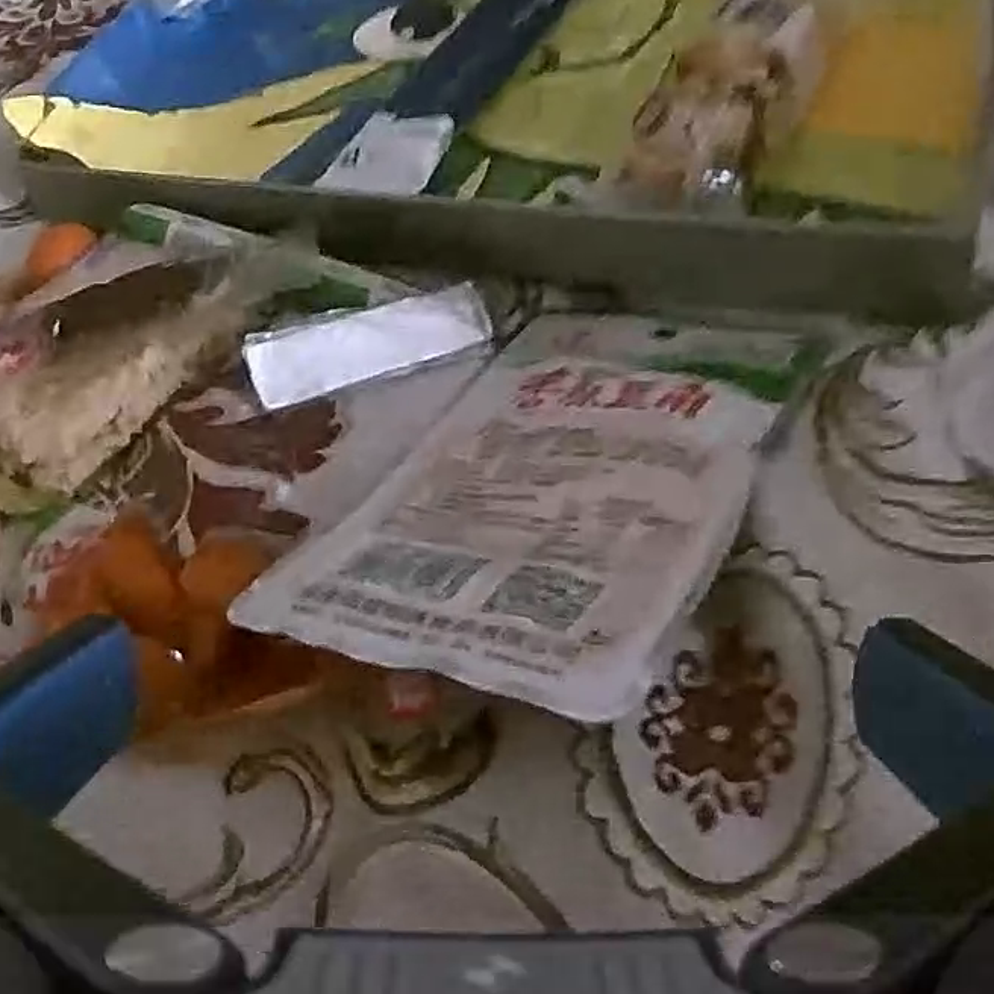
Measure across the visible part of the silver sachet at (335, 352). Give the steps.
Physical size: about 7.4 cm
Endpoints: (250, 377), (487, 308)
Size in pixels = sqrt((487 - 250)^2 + (377 - 308)^2) = 247 px
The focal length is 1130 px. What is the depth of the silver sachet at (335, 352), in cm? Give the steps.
Distance = focal length * physical size / size in pixels = 1130 * 7.4 / 247 = 33.9 cm
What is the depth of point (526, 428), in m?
0.29
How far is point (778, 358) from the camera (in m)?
0.30
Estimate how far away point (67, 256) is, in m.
0.38
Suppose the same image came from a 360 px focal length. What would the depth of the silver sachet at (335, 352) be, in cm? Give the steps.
Distance = focal length * physical size / size in pixels = 360 * 7.4 / 247 = 10.8 cm
